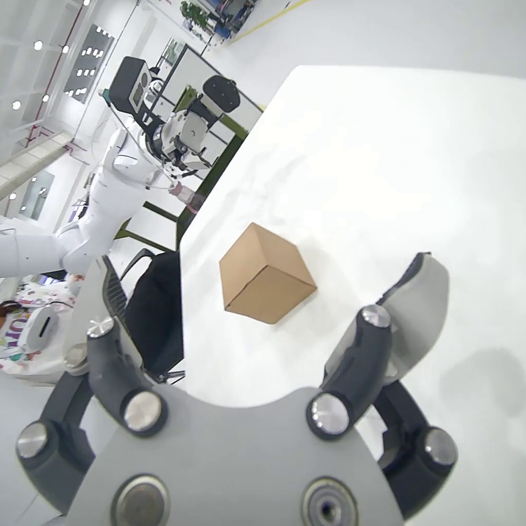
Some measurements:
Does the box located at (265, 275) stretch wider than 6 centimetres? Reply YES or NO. YES.
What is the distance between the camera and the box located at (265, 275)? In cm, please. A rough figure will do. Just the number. 27
